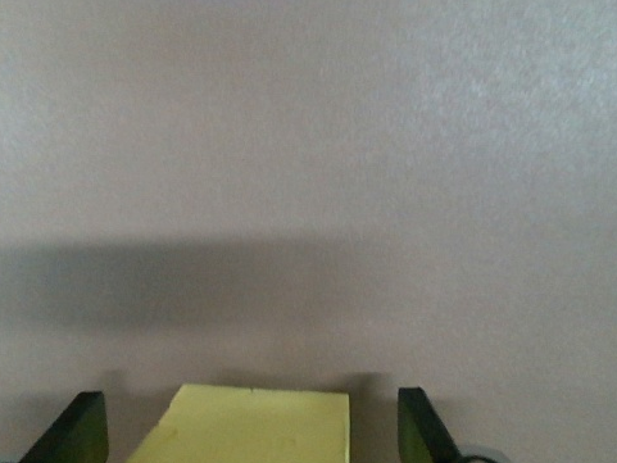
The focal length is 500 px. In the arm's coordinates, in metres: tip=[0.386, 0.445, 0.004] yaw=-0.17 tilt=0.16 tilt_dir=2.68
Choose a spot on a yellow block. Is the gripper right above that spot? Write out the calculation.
Yellow block: pixel (239, 450)
Where the gripper would land: (253, 395)
Offset right in the picture ≈ 0.002 m
Offset up in the picture ≈ -0.002 m
Picture right, in the arm's axes = (cos(yaw), sin(yaw)) = (cos(-0.17), sin(-0.17)) = (0.986, -0.169)
Picture up, in the arm's axes = (-sin(yaw), cos(yaw)) = (0.169, 0.986)
Move = offset right × picture right + offset up × picture up = 0.002 × (0.986, -0.169) + (-0.002) × (0.169, 0.986) = (0.002, -0.002) m
Goal = tip + move = (0.386, 0.445) + (0.002, -0.002) = (0.388, 0.443) m
Length of the move = √(0.002² + (-0.002)²) = 0.003 m
Lined up (within 0.02 m)? 0.003 < 0.02, so yes
